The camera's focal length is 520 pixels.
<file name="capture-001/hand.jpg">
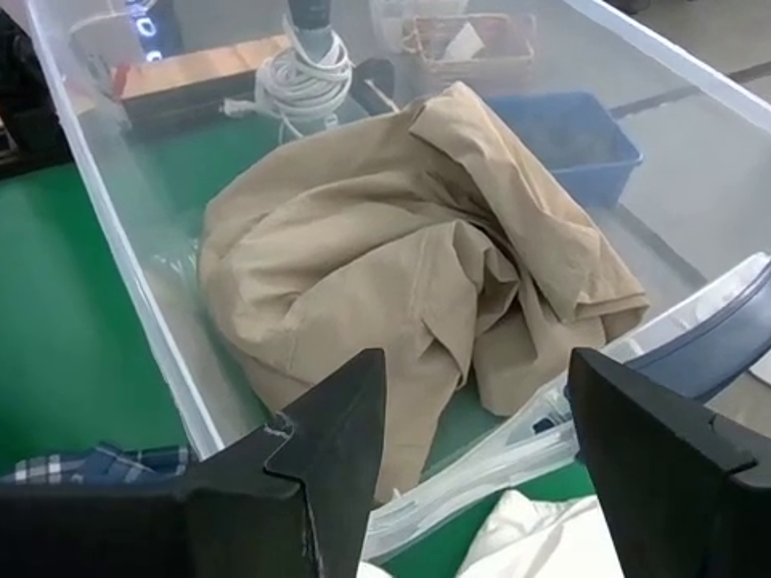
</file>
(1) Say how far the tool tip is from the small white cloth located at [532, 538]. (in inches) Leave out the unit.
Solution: 11.5
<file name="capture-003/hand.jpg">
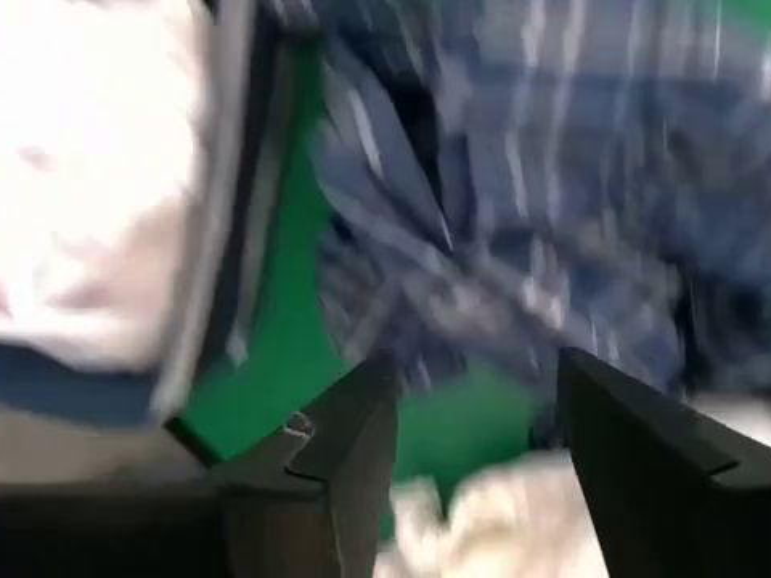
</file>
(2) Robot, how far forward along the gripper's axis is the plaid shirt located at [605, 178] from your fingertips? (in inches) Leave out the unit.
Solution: 6.7
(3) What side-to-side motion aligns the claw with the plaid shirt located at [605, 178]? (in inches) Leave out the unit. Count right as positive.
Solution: +2.8
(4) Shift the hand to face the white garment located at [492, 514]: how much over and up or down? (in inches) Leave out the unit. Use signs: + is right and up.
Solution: [+0.9, -7.8]
